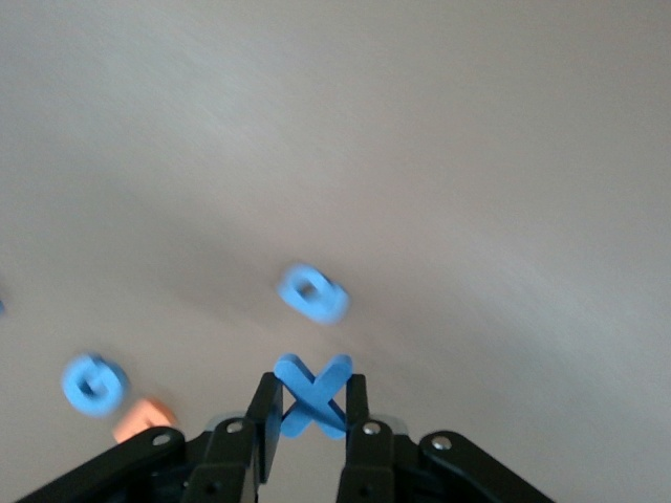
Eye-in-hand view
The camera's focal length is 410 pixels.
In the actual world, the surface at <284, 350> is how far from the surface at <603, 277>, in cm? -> roughly 18.5 centimeters
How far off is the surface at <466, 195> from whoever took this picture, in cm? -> roughly 22.1 centimeters
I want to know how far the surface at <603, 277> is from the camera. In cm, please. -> roughly 22.8 centimeters
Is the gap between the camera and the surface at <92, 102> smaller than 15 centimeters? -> no
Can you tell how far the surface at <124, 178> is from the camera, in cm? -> roughly 21.7 centimeters
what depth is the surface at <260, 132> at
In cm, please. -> roughly 21.5 centimeters
